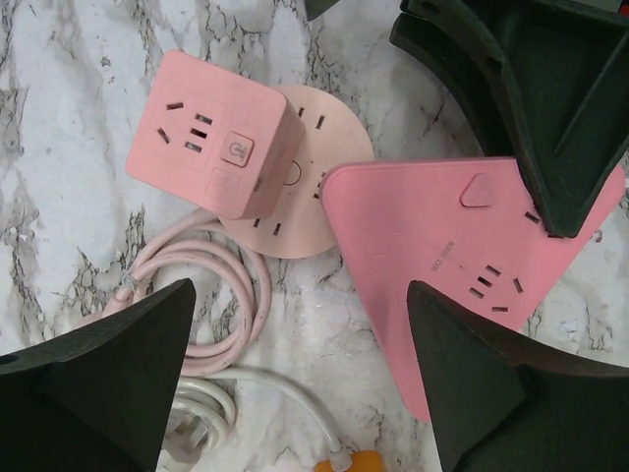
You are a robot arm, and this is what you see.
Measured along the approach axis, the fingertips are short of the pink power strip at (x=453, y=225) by 0.035 meters.
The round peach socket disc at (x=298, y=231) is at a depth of 0.226 meters.
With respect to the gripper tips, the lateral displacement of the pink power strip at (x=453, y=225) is 0.068 meters right.
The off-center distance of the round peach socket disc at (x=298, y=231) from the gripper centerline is 0.005 meters left.
